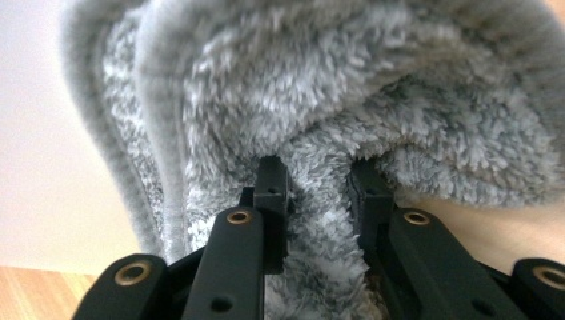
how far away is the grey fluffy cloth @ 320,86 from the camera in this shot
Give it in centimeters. 8
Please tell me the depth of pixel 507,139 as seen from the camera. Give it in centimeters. 8
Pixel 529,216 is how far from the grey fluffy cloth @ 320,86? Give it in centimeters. 10
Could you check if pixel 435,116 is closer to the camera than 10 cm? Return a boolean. true
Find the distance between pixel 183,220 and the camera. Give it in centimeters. 11
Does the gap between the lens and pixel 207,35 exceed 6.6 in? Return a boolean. false
